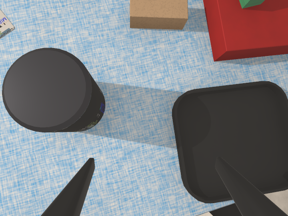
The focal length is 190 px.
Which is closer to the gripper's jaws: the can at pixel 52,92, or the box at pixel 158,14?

the can

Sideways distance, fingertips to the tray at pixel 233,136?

right by 5.0 inches

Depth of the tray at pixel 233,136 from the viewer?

~11.0 inches

